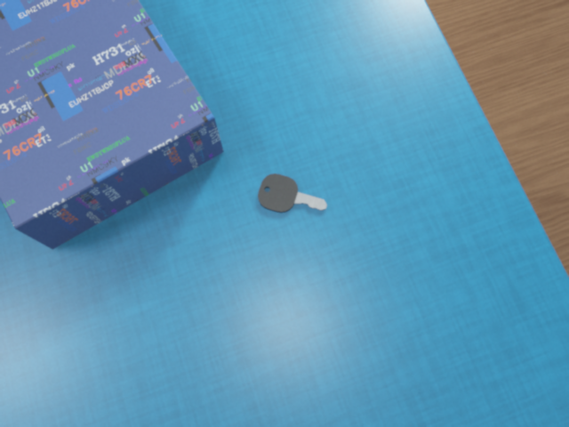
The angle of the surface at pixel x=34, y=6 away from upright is 90°.
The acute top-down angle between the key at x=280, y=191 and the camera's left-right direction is 17°.
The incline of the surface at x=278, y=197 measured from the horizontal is 0°.
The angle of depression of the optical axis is 73°.
